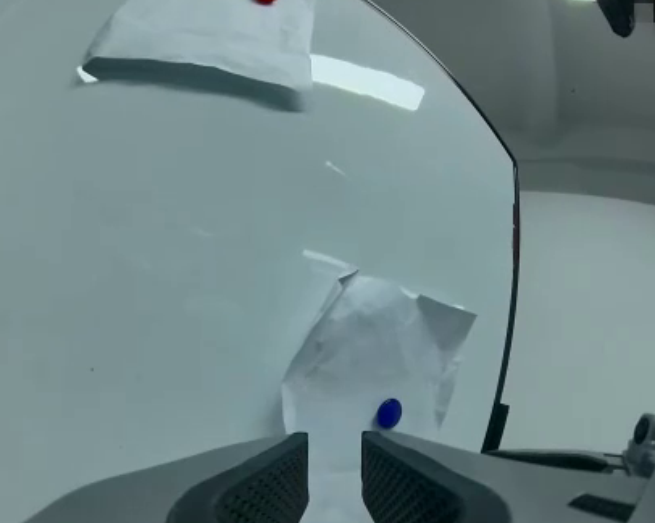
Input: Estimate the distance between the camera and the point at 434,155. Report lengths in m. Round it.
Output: about 0.31m
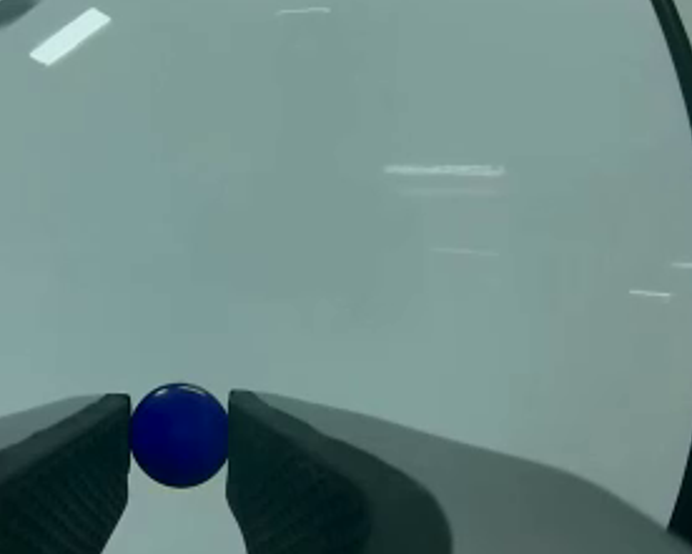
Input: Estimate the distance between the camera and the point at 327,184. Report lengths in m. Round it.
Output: about 0.16m
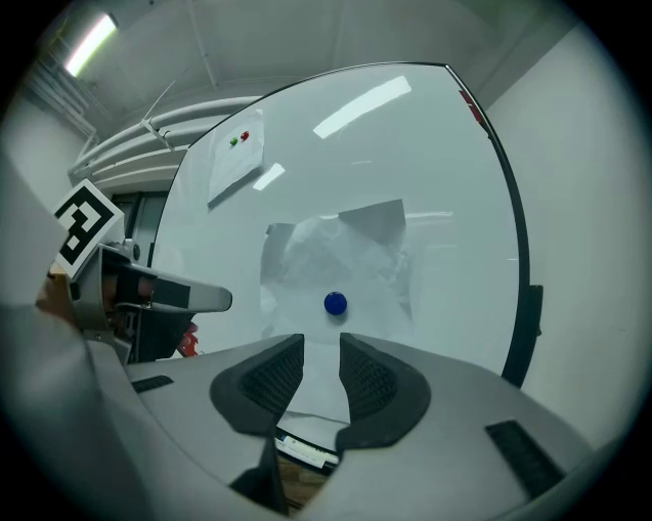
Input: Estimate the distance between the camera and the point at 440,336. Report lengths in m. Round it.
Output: about 0.15m
